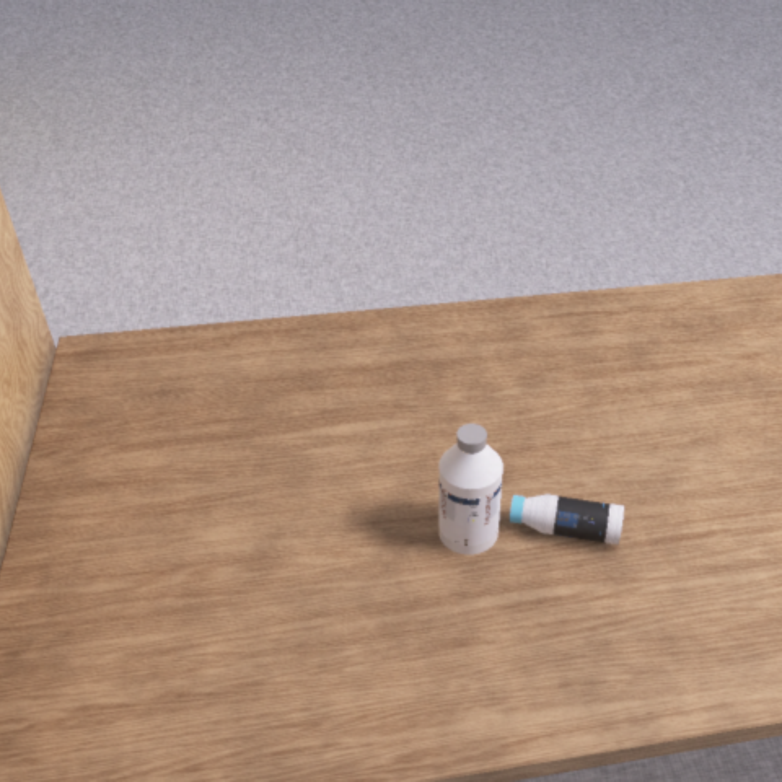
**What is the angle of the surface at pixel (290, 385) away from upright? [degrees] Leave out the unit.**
90

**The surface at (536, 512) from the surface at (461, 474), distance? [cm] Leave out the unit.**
11.7

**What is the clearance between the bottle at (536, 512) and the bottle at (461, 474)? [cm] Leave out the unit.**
1.2

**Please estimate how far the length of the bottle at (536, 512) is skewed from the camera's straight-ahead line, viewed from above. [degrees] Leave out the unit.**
74

